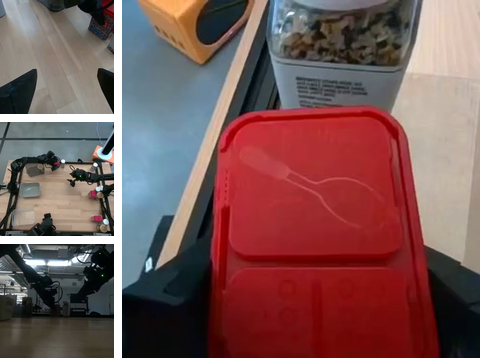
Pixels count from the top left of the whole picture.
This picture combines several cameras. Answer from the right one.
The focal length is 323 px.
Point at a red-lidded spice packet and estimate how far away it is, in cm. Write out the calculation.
Pixel: (315, 213)
Endpoints: (213, 232), (421, 232)
Span in the image = 421 - 213 = 208 px
Actual span ≈ 4.5 cm
Distance from the camera = focal length * actual span / span in the image = 323 * 4.5 / 208 = 7.0 cm
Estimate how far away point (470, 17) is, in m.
0.177
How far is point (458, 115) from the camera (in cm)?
15.8
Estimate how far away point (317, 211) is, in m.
0.070
